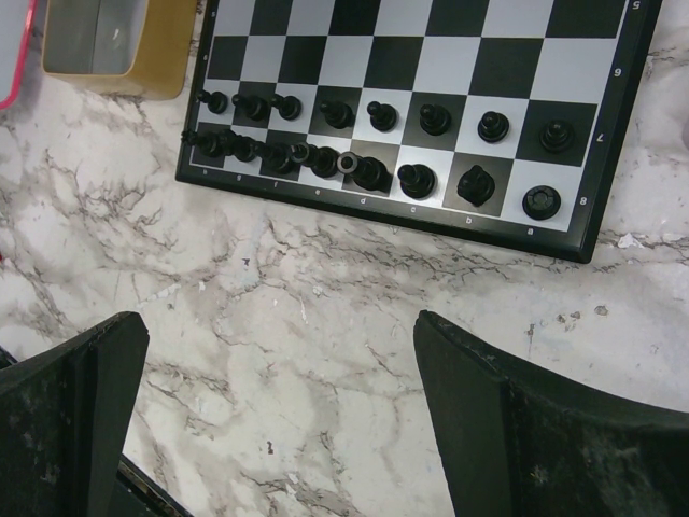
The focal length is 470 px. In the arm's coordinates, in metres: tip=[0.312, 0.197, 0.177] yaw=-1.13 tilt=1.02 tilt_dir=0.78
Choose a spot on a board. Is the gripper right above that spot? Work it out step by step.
Board: pixel (531, 59)
Where the gripper would land: (412, 304)
Gap right in the image ≈ 0.073 m
Gap up in the image ≈ 0.129 m
Image right, in the arm's axes = (cos(yaw), sin(yaw)) = (cos(-1.13), sin(-1.13)) = (0.427, -0.904)
Image up, in the arm's axes = (-sin(yaw), cos(yaw)) = (0.904, 0.427)
Move = gap right * image right + gap up * image up = 0.073 * (0.427, -0.904) + 0.129 * (0.904, 0.427) = (0.148, -0.011) m
Goal = tip + move = (0.312, 0.197) + (0.148, -0.011) = (0.460, 0.186) m
Distance to move = sqrt(0.148^2 + (-0.011)^2) = 0.148 m
Lined up (within 0.02 m)? 0.148 >= 0.02, so no
